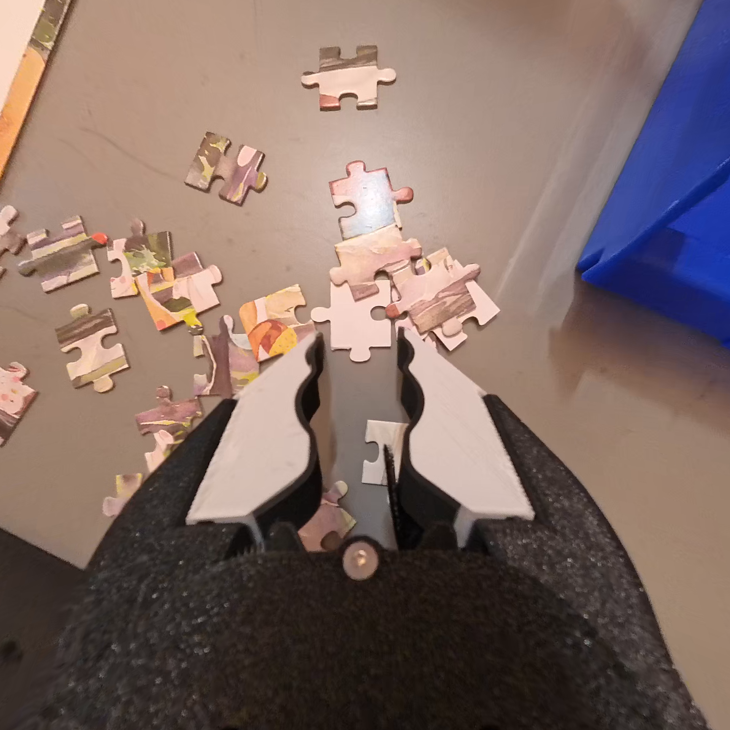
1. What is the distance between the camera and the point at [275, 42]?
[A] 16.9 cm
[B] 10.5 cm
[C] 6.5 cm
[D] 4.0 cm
[A] 16.9 cm
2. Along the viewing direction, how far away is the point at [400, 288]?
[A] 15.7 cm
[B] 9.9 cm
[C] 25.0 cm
[A] 15.7 cm
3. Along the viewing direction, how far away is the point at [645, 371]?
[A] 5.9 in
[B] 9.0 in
[A] 5.9 in
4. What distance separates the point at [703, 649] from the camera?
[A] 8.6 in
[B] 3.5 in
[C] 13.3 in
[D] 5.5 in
[D] 5.5 in
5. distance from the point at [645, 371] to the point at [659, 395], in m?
0.013 m
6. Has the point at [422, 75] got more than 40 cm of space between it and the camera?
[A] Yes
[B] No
[B] No
